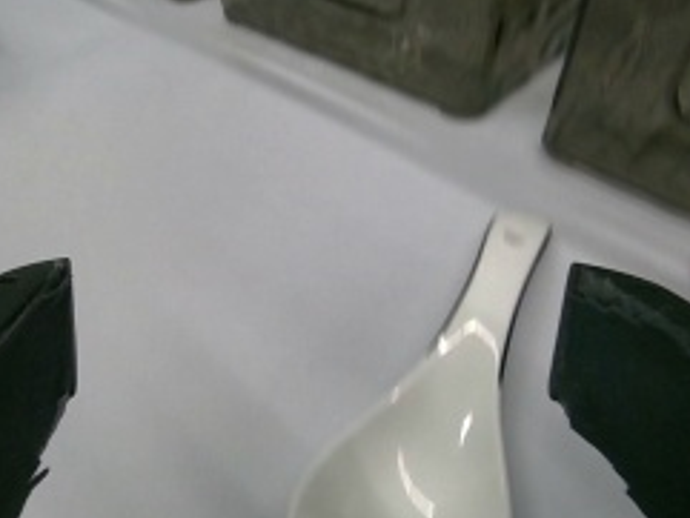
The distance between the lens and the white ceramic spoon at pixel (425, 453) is 14 cm.
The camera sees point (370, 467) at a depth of 14 cm.
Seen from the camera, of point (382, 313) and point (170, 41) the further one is point (170, 41).
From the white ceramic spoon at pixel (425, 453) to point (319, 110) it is 15 cm.
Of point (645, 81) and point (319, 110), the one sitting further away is point (319, 110).
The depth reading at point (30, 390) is 7 cm.
